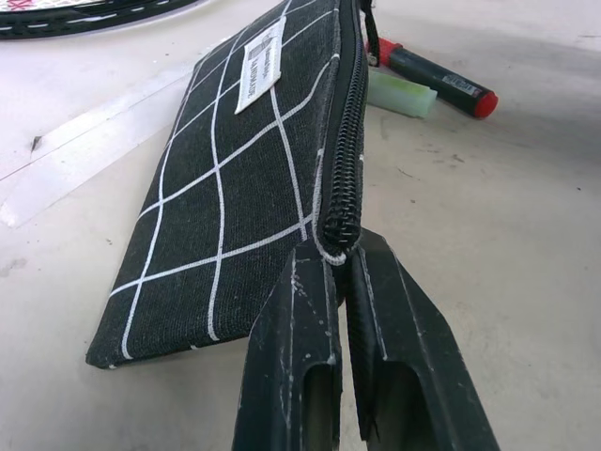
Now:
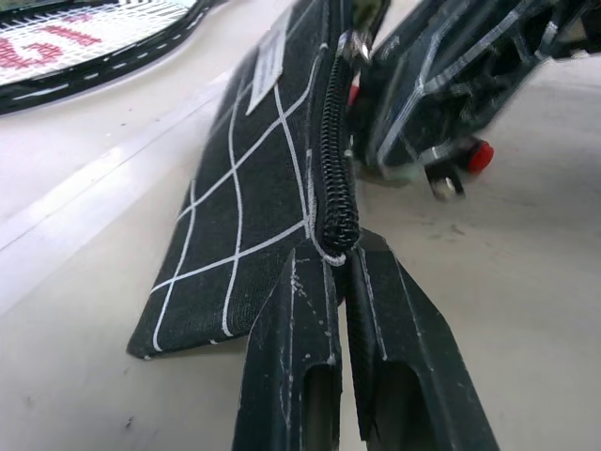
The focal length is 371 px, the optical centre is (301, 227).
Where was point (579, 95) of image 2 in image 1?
[581, 65]
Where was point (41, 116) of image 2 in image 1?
[80, 43]
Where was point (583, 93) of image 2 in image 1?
[585, 63]
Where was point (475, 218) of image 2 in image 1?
[475, 151]
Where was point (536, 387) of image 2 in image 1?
[511, 267]
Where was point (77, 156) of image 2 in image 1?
[118, 77]
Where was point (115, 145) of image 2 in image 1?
[154, 71]
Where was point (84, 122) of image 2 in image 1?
[121, 50]
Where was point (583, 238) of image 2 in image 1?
[565, 172]
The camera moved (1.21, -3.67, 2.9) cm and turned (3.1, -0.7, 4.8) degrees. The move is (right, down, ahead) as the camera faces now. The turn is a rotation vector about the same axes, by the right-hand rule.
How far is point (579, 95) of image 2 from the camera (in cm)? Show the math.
Match in image 1: (581, 65)
Lens distortion: too large to triangulate
Depth ≈ 27.6 cm
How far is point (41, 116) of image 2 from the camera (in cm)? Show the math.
Match in image 1: (80, 43)
Lens distortion: small
Without the rotation = (80, 43) rotated by (-3.1, 0.7, -4.8) degrees = (78, 87)
Shift in x = 78 - 41 = 37 px
Pixels from centre = 78 - 301 = -223 px
Depth = (focal length * move right - pixels from centre * move ahead) / shift = (371 * 1.21 - (-223) * 2.9) / 37 = (448.91 - (-646.7)) / 37 = 1095.61 / 37 = 29.6 cm
